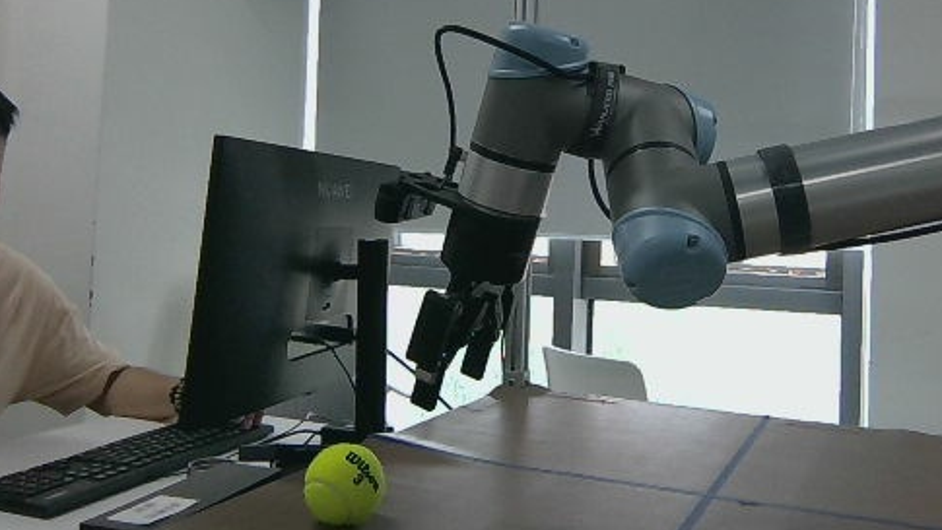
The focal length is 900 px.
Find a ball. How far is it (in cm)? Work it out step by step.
Location: (346, 484)
Edges: (303, 484), (385, 484)
Apparent span = 385 - 303 = 82 px
Physical span: about 6.9 cm
Depth = focal length * physical span / apparent span = 900 * 6.9 / 82 = 75.7 cm
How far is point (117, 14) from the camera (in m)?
2.177
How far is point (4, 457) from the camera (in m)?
1.275
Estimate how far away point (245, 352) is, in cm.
102.3
